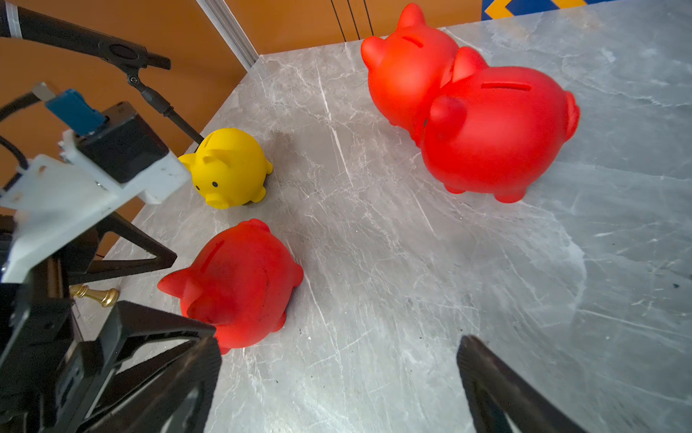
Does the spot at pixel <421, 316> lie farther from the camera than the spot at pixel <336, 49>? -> no
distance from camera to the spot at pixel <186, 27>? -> about 59.1 centimetres
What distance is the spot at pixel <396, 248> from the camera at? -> about 26.8 centimetres
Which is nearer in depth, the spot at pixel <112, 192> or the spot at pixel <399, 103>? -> the spot at pixel <112, 192>
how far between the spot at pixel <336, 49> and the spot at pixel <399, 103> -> about 34.1 centimetres
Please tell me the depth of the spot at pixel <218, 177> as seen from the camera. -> about 33.0 centimetres
